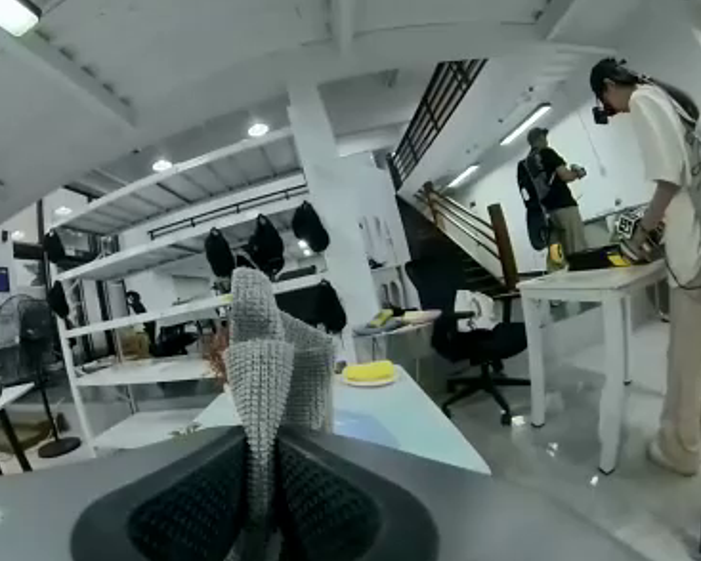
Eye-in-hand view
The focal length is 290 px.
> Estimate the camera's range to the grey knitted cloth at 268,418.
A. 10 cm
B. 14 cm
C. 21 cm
A.
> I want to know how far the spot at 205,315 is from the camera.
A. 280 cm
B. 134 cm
A.
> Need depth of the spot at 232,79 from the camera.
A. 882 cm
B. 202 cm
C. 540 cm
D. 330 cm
B.
